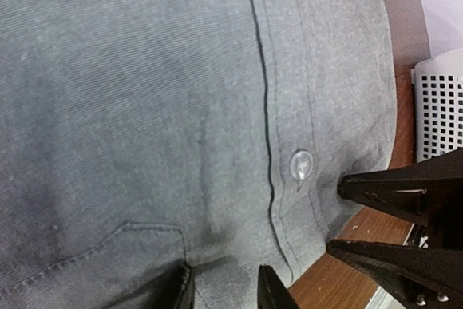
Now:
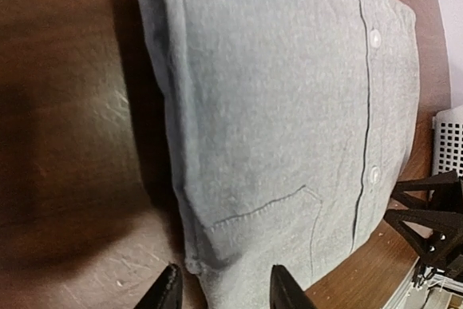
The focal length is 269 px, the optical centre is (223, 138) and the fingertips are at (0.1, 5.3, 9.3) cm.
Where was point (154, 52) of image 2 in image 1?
out of view
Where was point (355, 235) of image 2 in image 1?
[288, 258]
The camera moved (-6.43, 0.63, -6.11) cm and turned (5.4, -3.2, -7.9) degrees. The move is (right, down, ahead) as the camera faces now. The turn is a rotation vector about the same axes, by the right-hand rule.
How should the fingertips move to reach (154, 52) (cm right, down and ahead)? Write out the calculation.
Same point in image 1: out of view, so can't triangulate
Depth ≈ 9.4 cm
Right of the camera ≈ -2.5 cm
Down from the camera ≈ -3.2 cm
Offset = (right, down, depth) - fingertips = (-2.5, -3.2, 9.4) - (0.1, 5.3, 9.3) = (-2.6, -8.5, 0.1) cm
Between the fingers? no
